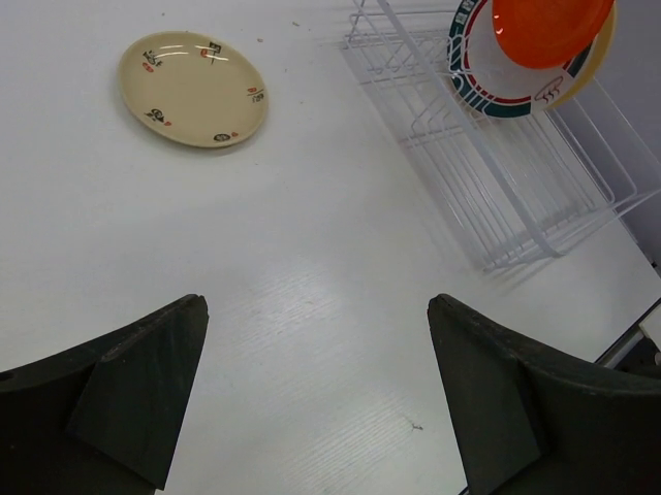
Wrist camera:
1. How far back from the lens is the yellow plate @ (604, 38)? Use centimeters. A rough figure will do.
49 centimetres
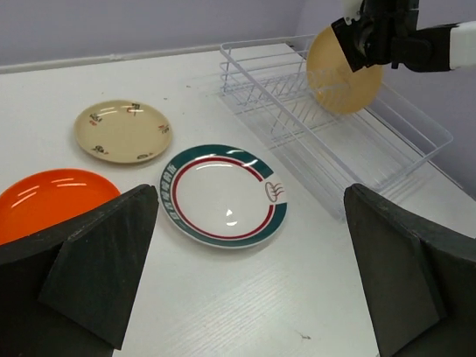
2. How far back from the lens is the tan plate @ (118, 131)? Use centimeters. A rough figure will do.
57 centimetres
